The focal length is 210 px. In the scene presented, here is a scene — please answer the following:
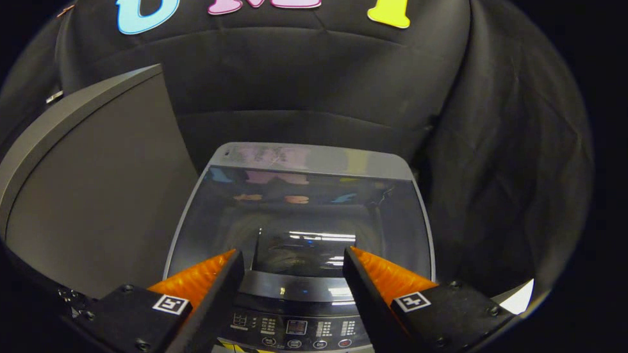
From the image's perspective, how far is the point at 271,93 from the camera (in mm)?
694

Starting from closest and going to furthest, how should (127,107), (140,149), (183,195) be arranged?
(127,107)
(140,149)
(183,195)

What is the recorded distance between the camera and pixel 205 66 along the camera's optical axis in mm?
568

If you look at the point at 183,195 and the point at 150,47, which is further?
the point at 150,47

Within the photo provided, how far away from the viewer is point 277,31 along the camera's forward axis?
509mm

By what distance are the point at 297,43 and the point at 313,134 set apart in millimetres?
430

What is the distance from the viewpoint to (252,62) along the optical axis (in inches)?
23.18

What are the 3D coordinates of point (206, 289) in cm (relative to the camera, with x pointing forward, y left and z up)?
(8.5, 5.7, -7.3)

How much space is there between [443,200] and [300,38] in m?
0.875

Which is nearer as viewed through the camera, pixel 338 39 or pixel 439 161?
pixel 338 39

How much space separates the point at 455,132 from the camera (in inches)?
26.62

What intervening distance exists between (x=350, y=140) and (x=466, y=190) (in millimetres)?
546

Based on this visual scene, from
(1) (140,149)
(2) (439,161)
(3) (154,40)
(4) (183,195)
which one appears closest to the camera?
(1) (140,149)

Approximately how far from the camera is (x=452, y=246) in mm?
589

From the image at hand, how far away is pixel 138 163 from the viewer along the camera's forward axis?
0.670 ft

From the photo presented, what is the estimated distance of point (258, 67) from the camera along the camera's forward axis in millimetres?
608

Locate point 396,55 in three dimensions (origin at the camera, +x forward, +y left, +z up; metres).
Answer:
(0.592, -0.326, 0.506)

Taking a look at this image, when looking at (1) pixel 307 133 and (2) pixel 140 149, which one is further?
(1) pixel 307 133

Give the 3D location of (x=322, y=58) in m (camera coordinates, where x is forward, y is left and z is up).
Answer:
(0.602, -0.038, 0.464)

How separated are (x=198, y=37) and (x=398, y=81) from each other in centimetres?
77.4

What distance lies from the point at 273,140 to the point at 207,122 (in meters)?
0.299

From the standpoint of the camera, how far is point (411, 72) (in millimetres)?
644

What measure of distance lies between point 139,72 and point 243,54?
51.7 cm
